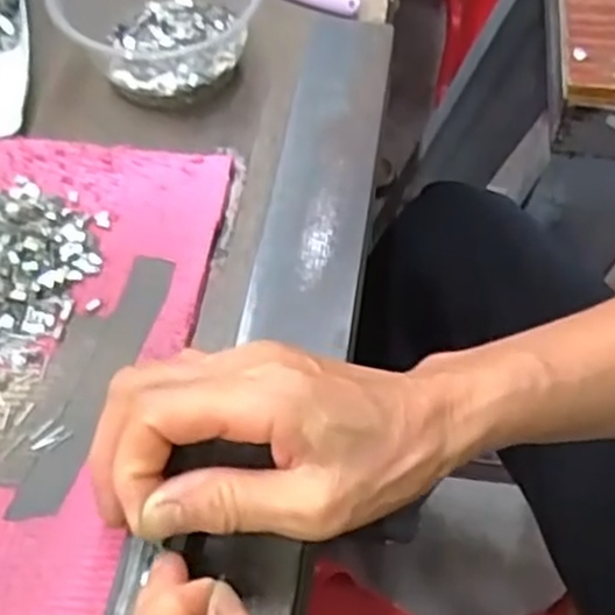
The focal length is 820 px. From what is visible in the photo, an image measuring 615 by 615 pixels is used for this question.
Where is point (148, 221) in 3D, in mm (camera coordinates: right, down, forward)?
(-74, -41, 398)

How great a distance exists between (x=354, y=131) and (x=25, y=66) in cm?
18.0

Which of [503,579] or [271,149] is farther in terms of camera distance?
[503,579]

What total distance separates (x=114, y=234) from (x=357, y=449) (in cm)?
17.6

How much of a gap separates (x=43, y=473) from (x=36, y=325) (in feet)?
0.217

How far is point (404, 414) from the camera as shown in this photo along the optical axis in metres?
0.289

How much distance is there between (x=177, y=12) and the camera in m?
0.470

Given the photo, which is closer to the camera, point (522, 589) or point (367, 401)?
point (367, 401)

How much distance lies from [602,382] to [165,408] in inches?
6.69

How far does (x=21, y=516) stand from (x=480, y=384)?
181 mm

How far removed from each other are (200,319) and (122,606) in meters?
0.137

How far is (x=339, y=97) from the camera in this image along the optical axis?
1.444 ft

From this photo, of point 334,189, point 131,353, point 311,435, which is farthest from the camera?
point 334,189

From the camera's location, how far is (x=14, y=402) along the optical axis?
0.351 meters

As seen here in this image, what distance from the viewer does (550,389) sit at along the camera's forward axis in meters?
0.311

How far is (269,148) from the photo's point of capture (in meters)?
0.433

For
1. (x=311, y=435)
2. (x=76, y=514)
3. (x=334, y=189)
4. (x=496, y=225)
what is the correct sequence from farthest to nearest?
(x=496, y=225), (x=334, y=189), (x=76, y=514), (x=311, y=435)

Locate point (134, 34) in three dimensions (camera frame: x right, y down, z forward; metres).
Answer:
(-0.097, -0.155, 0.472)

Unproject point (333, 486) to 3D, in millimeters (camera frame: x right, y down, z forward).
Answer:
(9, 60, 277)

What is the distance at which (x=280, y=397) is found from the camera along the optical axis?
27.2 centimetres

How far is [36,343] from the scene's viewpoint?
14.27 inches

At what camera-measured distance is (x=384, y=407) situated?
0.943ft
